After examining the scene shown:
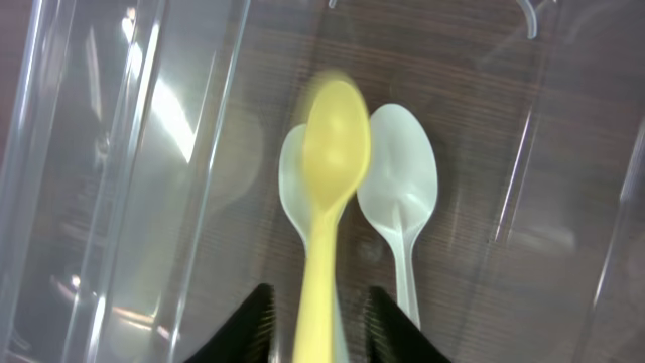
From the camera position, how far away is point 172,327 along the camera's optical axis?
18.9 centimetres

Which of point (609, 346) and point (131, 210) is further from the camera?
point (131, 210)

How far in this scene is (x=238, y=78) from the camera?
0.180 m

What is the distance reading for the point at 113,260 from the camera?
0.195m

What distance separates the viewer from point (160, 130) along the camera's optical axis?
0.188 meters

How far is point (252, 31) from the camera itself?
0.178 metres

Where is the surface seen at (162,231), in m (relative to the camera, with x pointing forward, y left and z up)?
(0.189, 0.091, -0.030)

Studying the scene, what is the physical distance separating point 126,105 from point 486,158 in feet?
0.660

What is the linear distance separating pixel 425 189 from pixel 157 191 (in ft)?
0.486

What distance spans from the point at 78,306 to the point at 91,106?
0.403 ft

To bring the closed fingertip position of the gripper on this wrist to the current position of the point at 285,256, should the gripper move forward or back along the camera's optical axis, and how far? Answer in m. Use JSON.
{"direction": "forward", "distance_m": 0.081}

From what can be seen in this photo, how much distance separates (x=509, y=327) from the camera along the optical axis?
15.8 cm

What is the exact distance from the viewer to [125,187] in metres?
0.193

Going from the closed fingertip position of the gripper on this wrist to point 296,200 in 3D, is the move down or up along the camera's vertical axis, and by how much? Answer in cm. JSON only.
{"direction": "up", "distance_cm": 2.5}

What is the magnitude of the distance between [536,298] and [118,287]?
229mm

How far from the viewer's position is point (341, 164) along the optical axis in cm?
14.3

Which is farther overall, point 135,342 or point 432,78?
point 135,342

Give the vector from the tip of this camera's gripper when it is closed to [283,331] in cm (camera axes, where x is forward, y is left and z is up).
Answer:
(8.3, 1.9, -4.7)

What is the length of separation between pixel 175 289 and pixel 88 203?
0.077 meters

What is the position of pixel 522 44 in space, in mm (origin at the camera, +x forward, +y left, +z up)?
(155, -98, 65)

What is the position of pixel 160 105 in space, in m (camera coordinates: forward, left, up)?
(0.188, 0.092, 0.043)

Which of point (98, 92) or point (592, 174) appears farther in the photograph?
point (98, 92)

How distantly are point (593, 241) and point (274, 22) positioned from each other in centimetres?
19.2

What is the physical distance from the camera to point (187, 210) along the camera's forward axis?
0.186 metres

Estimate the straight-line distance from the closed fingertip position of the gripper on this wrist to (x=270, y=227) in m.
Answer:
0.088
